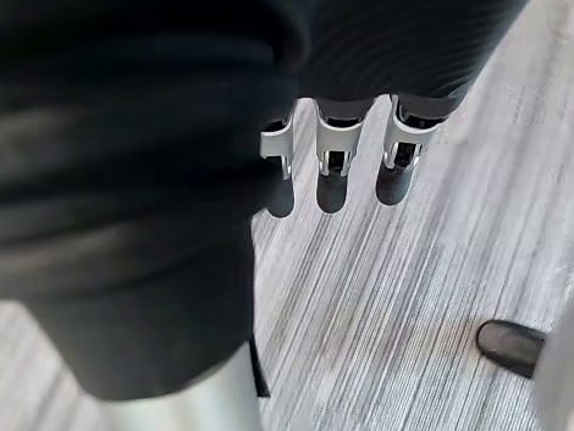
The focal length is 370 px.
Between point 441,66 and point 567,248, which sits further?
point 567,248

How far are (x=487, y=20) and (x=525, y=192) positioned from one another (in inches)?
21.62

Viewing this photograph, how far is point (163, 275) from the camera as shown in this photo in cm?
5.4

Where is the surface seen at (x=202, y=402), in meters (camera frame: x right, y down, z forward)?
(-0.015, 0.032, 0.063)

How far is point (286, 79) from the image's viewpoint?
0.205 ft

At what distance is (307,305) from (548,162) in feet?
1.356

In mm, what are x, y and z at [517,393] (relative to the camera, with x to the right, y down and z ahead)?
(306, 237, 468)

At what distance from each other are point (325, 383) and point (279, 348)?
0.296 feet

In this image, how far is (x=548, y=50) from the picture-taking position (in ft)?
1.851

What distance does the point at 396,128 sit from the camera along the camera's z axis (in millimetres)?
134

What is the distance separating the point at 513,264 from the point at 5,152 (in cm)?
58.7

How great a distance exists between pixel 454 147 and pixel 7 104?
0.613 metres

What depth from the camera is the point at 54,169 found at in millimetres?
45

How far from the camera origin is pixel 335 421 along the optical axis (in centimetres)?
52.4

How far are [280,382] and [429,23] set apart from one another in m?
0.578

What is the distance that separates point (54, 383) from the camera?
70.5 cm

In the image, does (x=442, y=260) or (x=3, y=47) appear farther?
(x=442, y=260)

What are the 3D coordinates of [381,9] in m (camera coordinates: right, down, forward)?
(0.016, -0.035, 0.064)

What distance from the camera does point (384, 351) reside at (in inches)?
20.91

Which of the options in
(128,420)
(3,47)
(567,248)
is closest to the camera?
(3,47)

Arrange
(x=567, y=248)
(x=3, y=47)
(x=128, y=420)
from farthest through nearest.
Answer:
(x=567, y=248)
(x=128, y=420)
(x=3, y=47)

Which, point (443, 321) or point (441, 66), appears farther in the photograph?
point (443, 321)

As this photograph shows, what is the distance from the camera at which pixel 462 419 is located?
479mm
